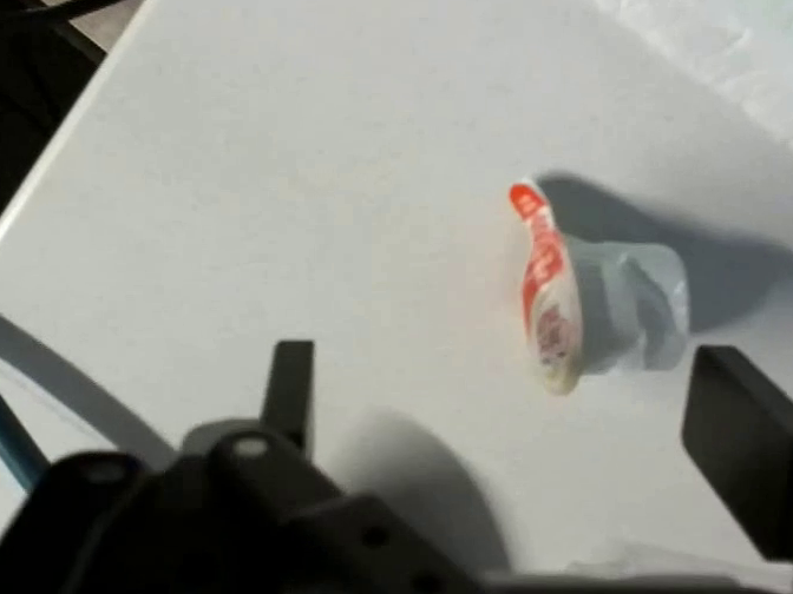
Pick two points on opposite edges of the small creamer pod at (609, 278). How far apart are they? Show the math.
Real size ~ 3.4 cm
Edge pixels: (522, 289), (686, 270)
Size in the image = sqrt((686 - 522)**2 + (289 - 270)**2) = 165 px
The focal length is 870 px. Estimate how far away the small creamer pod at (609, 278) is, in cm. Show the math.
Depth = focal length * real size / size in the image = 870 * 3.4 / 165 = 17.9 cm
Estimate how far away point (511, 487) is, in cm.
21.8
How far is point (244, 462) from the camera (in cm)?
11.6
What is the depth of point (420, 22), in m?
0.18
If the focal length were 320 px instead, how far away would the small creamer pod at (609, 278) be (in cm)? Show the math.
Depth = focal length * real size / size in the image = 320 * 3.4 / 165 = 6.6 cm
